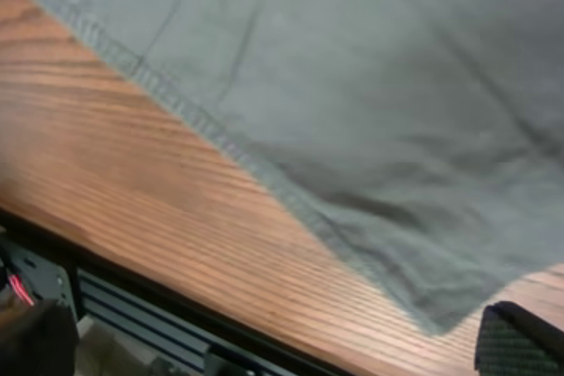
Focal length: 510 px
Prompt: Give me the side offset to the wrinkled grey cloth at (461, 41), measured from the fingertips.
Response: 7.8cm to the right

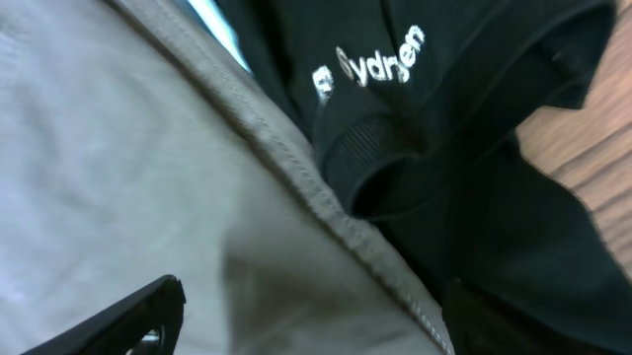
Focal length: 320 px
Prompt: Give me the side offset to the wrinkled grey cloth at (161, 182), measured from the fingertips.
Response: 5.9cm to the left

